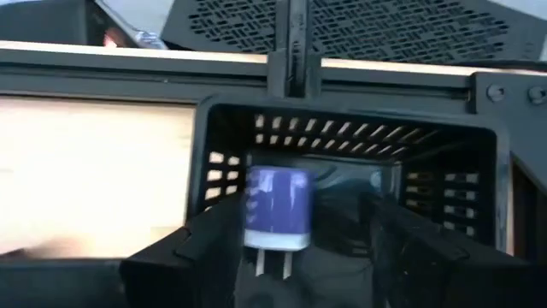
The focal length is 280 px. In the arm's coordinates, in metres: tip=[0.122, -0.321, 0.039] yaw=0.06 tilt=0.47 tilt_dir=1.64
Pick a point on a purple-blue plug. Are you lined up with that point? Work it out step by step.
Purple-blue plug: pixel (276, 212)
Where the gripper would land: (300, 200)
Error right in the picture ≈ -0.010 m
Error up in the picture ≈ -0.005 m
Picture right, in the arm's axes = (cos(yaw), sin(yaw)) = (cos(0.06), sin(0.06)) = (0.998, 0.060)
Picture up, in the arm's axes = (-sin(yaw), cos(yaw)) = (-0.060, 0.998)
Move = error right × picture right + error up × picture up = -0.010 × (0.998, 0.060) + (-0.005) × (-0.060, 0.998) = (-0.010, -0.006) m
Goal = tip + move = (0.122, -0.321) + (-0.010, -0.006) = (0.112, -0.327) m
Length of the move = √((-0.010)² + (-0.006)²) = 0.012 m
Lined up (within 0.02 m)? 0.012 < 0.02, so yes
